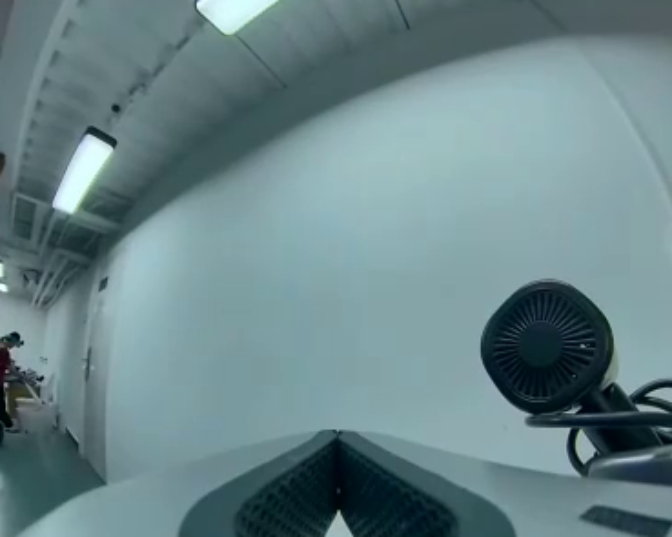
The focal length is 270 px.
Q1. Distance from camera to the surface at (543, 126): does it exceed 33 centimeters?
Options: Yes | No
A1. Yes

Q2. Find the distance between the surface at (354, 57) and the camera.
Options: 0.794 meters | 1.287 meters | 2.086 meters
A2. 1.287 meters

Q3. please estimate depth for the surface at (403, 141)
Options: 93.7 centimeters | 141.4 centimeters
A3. 93.7 centimeters

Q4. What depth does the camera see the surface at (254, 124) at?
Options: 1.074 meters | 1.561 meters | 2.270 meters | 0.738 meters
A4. 1.561 meters

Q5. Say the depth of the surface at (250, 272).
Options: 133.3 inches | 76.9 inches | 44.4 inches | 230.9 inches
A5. 44.4 inches

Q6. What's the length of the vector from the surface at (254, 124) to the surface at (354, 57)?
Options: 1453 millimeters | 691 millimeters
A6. 691 millimeters

